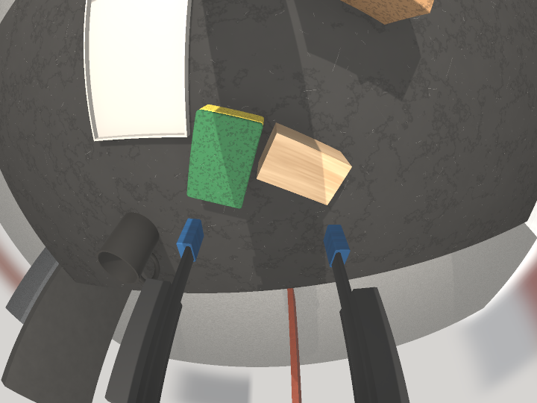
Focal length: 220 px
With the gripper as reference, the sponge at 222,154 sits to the left.
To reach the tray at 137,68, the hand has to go left.
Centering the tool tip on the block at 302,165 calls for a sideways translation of 37 millimeters right.
